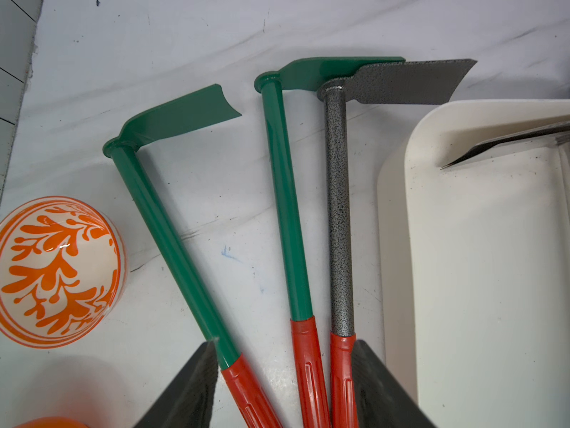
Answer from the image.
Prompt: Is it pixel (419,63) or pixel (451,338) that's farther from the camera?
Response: pixel (451,338)

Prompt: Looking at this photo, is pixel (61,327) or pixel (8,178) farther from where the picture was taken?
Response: pixel (8,178)

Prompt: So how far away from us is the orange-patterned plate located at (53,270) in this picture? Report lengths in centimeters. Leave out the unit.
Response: 21.6

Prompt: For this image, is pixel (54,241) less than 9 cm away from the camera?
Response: No

